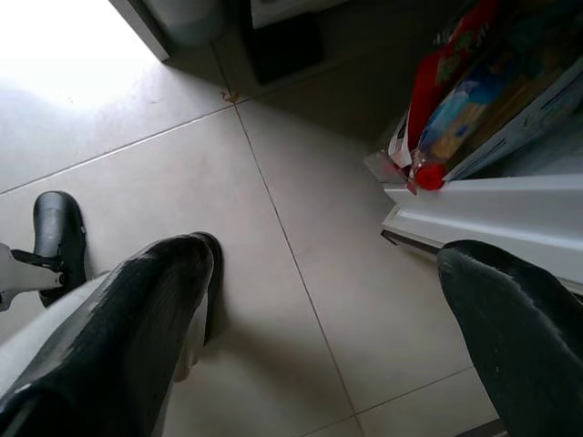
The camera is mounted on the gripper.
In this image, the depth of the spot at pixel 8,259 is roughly 454 mm.
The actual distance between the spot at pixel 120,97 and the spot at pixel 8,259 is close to 294 mm.
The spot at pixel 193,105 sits 604 mm from the camera.
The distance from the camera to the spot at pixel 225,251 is 625 mm.
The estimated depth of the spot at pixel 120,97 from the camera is 597 mm.
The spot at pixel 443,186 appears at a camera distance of 335 mm.
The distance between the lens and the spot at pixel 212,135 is 610 mm.
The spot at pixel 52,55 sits 586 mm from the camera.
